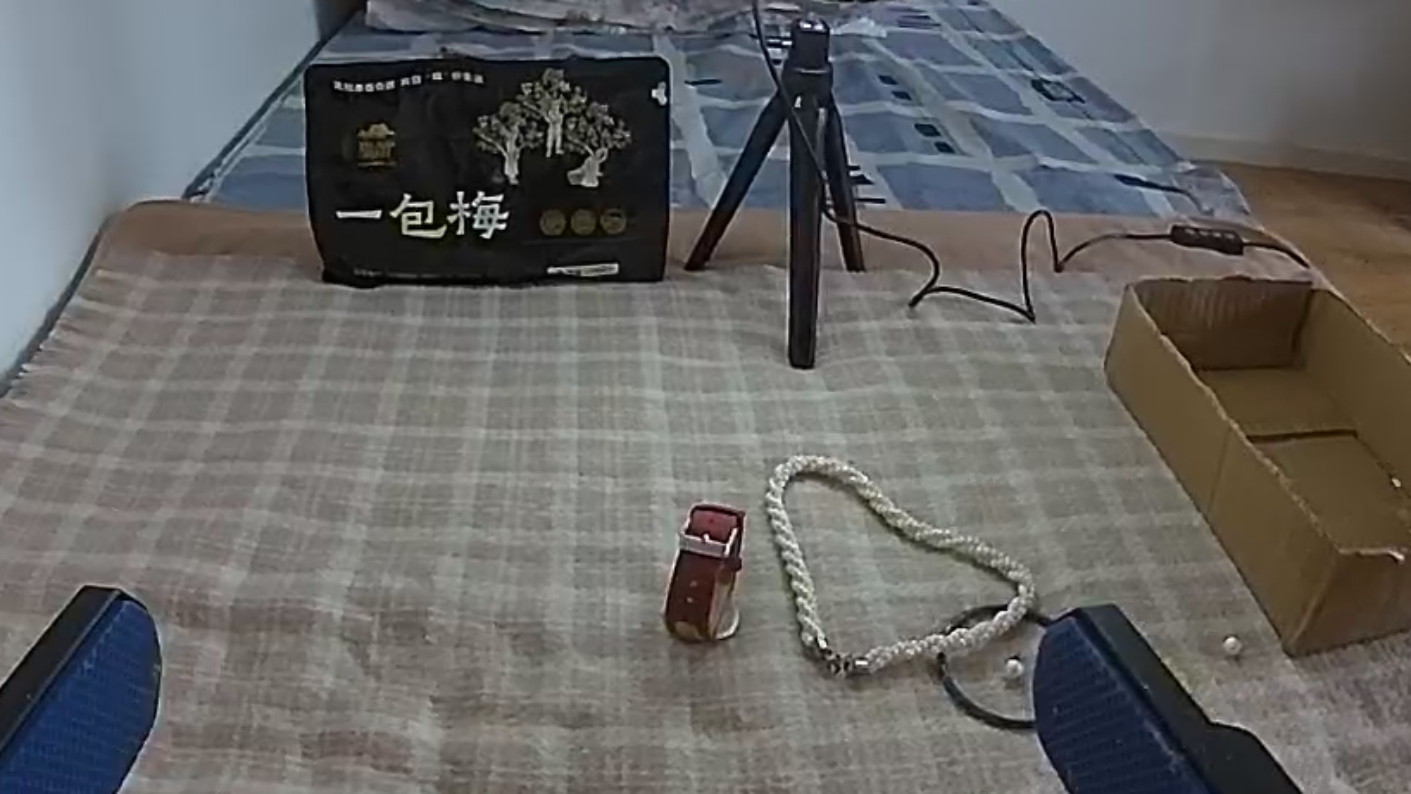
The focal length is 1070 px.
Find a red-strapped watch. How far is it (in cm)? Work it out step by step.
Location: (711, 549)
Edge pixels: (698, 643), (711, 504)
Size in pixels = √((711 − 698)² + (643 − 504)²) = 140 px
Physical size ≈ 5.7 cm
Distance from the camera = focal length × physical size ÷ size in pixels = 1070 × 5.7 ÷ 140 = 43.6 cm
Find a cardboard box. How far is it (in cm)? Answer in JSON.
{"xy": [1361, 510], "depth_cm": 47.3}
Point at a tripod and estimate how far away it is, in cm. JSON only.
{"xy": [806, 104], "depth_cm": 63.4}
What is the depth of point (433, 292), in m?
0.699
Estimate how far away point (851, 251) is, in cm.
72.9
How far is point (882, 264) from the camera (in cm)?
74.2
